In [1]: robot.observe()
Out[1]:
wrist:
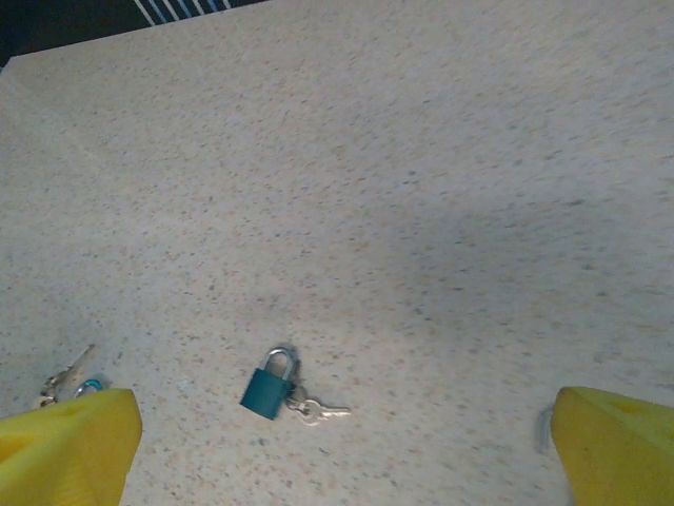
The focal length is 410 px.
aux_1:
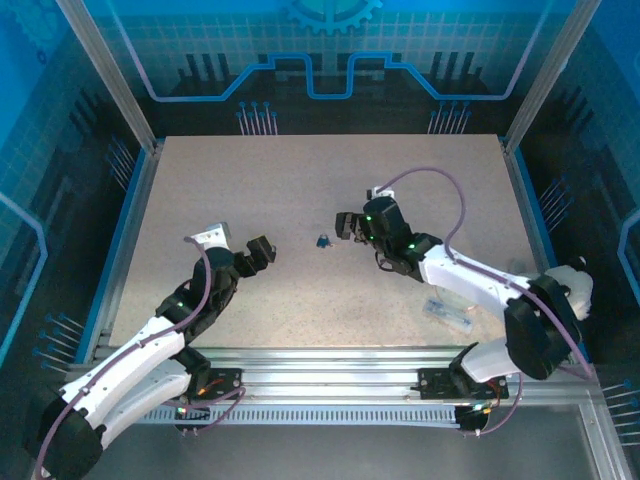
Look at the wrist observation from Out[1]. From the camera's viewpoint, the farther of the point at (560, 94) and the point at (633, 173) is the point at (560, 94).
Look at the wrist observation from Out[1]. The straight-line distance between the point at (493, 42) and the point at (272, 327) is two hundred eighty-eight millimetres.
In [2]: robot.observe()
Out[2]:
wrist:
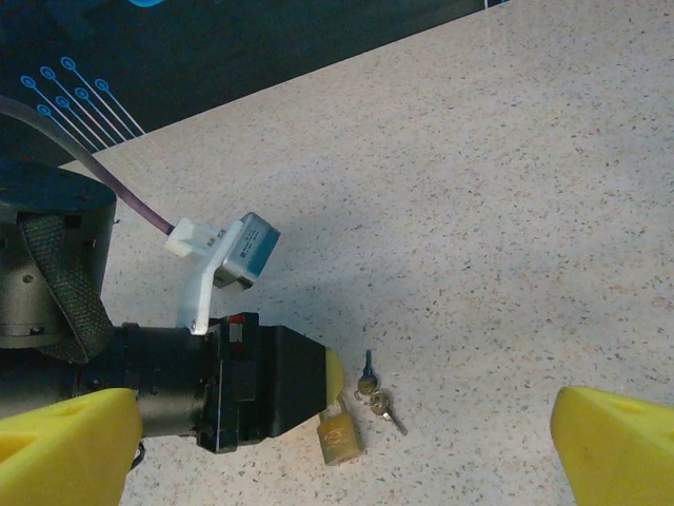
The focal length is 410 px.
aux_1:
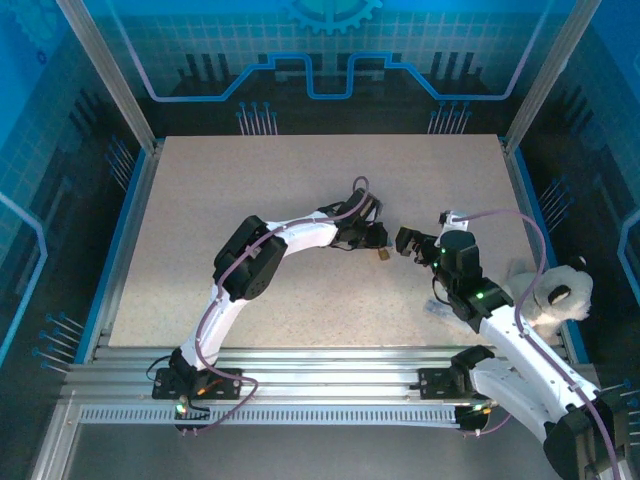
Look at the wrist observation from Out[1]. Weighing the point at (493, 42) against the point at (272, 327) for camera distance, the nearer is the point at (272, 327).
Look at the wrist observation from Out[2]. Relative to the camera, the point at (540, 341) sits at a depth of two hundred fifty-five millimetres.
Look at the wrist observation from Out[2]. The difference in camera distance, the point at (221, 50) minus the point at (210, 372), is three hundred twenty-one millimetres.
